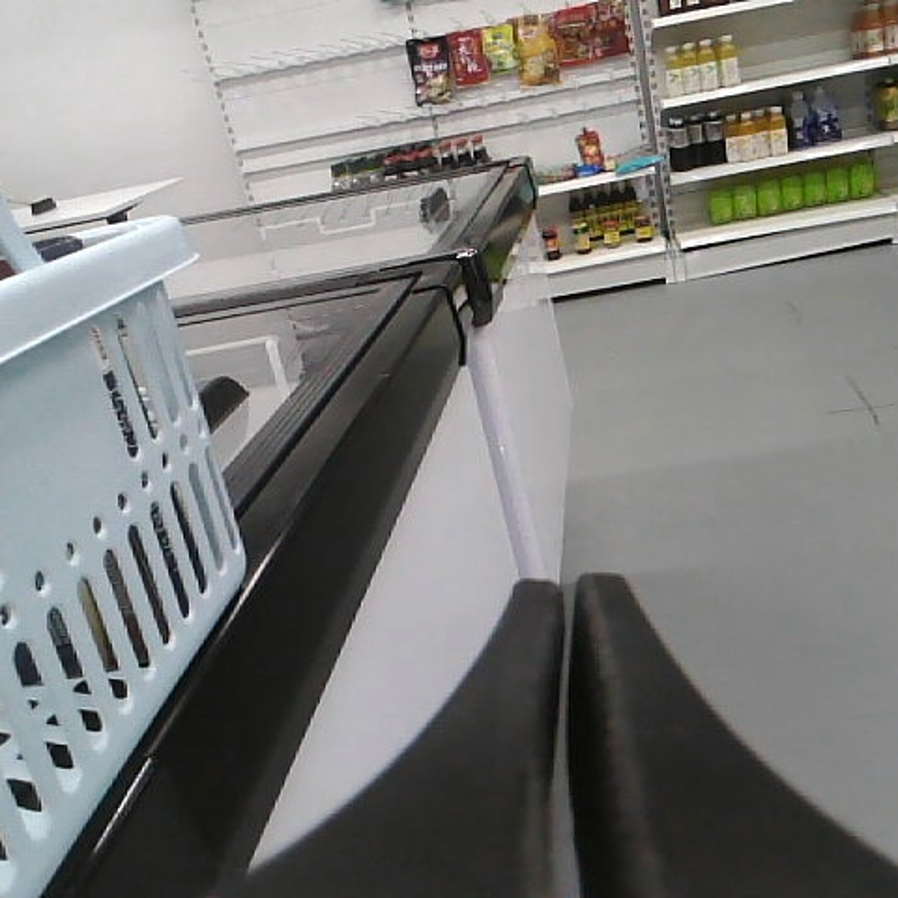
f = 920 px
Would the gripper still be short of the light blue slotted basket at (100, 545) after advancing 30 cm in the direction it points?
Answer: No
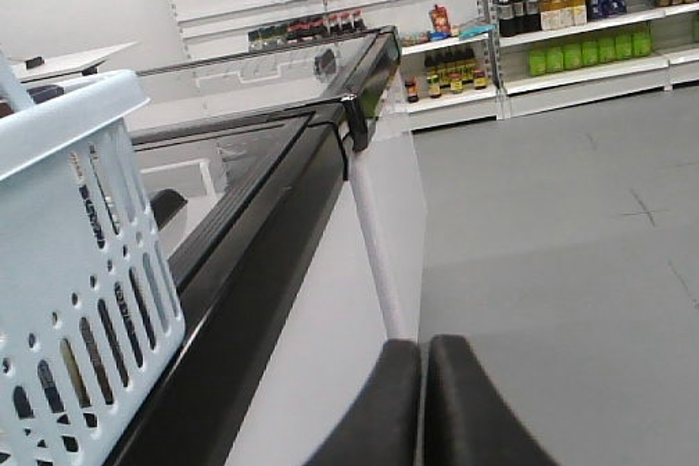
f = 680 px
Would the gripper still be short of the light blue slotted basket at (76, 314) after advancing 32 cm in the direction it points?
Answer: No
